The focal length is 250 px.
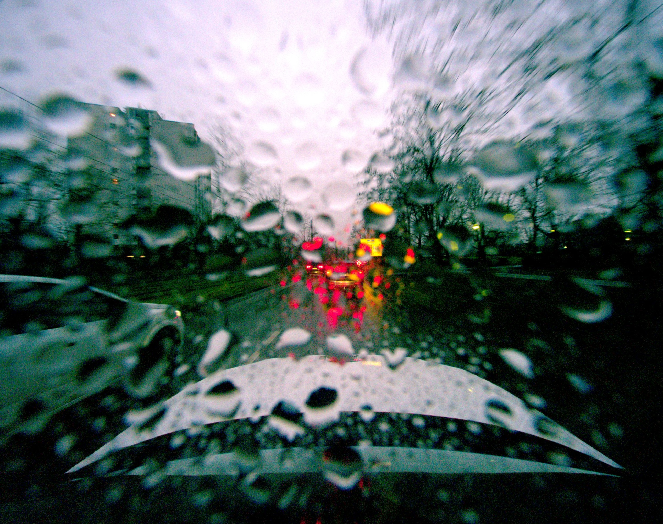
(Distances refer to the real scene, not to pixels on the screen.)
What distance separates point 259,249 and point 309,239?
1567 inches

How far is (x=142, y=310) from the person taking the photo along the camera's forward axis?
301cm

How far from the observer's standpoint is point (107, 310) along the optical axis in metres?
2.74

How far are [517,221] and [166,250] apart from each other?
5351cm

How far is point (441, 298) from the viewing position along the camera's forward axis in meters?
8.49

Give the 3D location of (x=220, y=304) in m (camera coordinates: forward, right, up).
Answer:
(9.56, -4.45, -1.65)

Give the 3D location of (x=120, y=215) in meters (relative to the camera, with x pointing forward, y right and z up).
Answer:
(62.89, -54.60, 11.24)

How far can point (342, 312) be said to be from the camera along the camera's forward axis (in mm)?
10934

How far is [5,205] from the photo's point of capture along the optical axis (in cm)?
2047

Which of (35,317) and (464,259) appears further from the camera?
(464,259)

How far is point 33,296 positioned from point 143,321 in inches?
41.1

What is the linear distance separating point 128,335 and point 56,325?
0.74m

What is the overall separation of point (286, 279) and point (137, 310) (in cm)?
1823

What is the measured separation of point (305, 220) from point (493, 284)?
1096 inches

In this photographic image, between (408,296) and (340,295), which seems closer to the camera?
(408,296)

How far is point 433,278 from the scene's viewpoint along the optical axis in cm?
1756

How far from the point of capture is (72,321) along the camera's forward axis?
2349 mm

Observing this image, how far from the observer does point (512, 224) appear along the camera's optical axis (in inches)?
1290

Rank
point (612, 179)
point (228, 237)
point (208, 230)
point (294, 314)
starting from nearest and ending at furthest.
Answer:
point (294, 314), point (228, 237), point (612, 179), point (208, 230)

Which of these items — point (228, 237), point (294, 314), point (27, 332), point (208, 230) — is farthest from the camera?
point (208, 230)

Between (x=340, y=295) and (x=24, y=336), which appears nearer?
(x=24, y=336)

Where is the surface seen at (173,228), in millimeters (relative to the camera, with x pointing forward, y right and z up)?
(37301, -24395, 4794)

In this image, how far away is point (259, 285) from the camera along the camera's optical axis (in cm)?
1502
